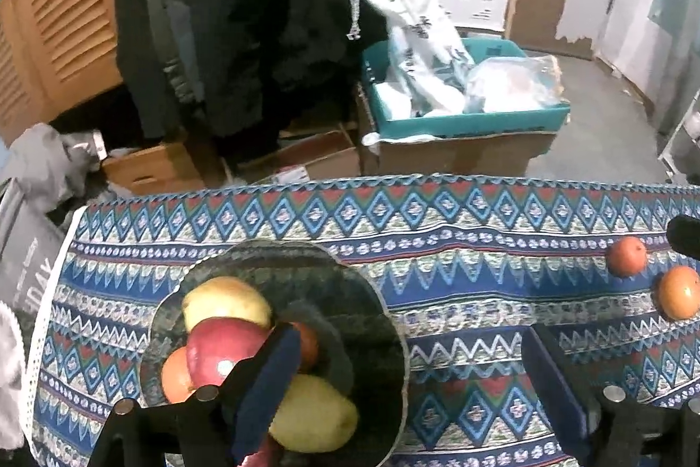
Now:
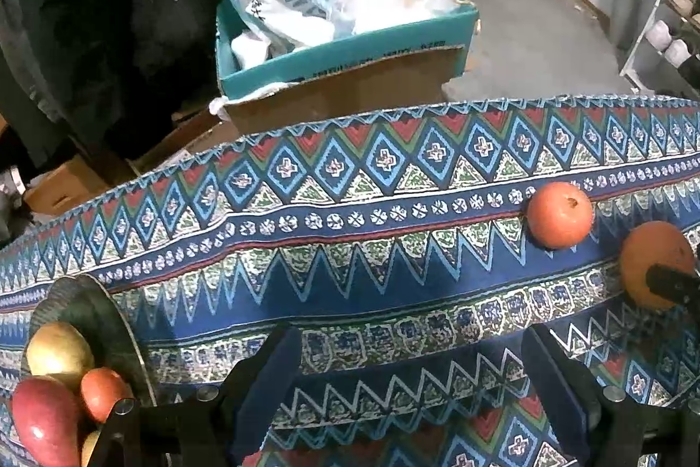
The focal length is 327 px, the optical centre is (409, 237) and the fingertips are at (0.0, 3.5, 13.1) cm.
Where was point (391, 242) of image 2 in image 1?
[540, 259]
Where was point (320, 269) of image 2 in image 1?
[507, 267]
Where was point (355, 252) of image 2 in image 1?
[523, 262]
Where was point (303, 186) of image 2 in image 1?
[491, 216]
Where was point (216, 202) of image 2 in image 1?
[425, 214]
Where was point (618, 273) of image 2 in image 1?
[656, 297]
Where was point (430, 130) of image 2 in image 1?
[559, 196]
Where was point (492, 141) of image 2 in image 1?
[592, 208]
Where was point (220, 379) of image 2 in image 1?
[430, 333]
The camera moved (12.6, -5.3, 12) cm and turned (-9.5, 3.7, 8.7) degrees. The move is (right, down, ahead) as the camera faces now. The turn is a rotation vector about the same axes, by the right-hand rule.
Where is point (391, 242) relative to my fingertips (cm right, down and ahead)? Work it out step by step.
In image 1: (540, 259)
Lens distortion: too large to triangulate
Estimated depth ≈ 20.8 cm
Right of the camera = (x - centre x) · depth / focal length = (391 - 409) · 20.8 / 327 = -1.1 cm
Down from the camera = (y - centre y) · depth / focal length = (242 - 237) · 20.8 / 327 = 0.3 cm
Offset = (right, down, depth) - fingertips = (-1.1, 0.3, 20.8) - (0.0, 3.5, 13.1) = (-1.1, -3.2, 7.7) cm
Between the fingers? no
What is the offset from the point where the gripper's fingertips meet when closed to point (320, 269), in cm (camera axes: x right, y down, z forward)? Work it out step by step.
In image 1: (507, 267)
Lens distortion: small
With the camera's turn undone = (507, 267) rotated by (9.5, -3.7, -8.7) degrees = (484, 199)
Disparity in x = 484 - 320 = 164 px
Pixels from centre = 484 - 409 = 75 px
Depth = (focal length · move right - pixels from centre · move ahead) / disparity = (327 · 12.6 - 75 · 12) / 164 = (4120.2 - 900) / 164 = 3220.2 / 164 = 19.6 cm
Right of the camera ≈ -5.5 cm
Down from the camera ≈ 1.9 cm
Offset = (right, down, depth) - fingertips = (-5.5, 1.9, 19.6) - (0.0, 3.5, 13.1) = (-5.5, -1.6, 6.5) cm
Between the fingers? no
